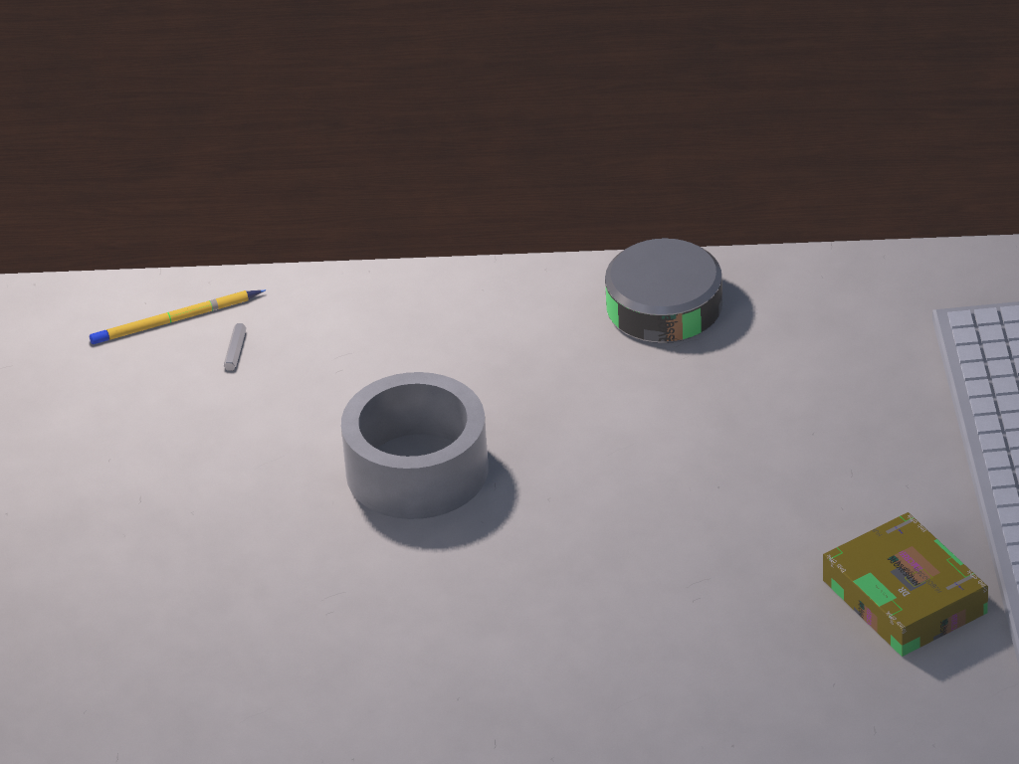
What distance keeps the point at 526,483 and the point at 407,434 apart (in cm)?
10.1

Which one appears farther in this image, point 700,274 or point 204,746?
point 700,274

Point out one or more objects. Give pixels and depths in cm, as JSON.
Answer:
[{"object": "pen", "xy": [173, 316], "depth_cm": 324.5}, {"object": "can", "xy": [664, 290], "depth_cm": 319.6}]

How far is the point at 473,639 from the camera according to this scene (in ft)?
9.802

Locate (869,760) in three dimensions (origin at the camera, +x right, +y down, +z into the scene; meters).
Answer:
(0.235, 0.247, 2.885)

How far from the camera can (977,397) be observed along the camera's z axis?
3124 millimetres

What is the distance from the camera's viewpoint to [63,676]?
298.0 centimetres

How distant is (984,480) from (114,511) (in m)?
0.607

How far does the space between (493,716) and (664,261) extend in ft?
1.449

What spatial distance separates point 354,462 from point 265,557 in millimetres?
91

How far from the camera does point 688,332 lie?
3199 millimetres

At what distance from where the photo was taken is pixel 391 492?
10.060 ft

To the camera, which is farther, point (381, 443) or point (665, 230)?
point (665, 230)

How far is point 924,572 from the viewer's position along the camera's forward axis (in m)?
2.976

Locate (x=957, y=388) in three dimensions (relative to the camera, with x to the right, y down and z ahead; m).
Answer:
(0.318, 0.005, 3.133)

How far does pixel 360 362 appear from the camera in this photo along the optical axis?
320.7cm

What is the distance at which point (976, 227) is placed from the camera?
446.5 cm

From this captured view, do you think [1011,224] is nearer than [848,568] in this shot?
No
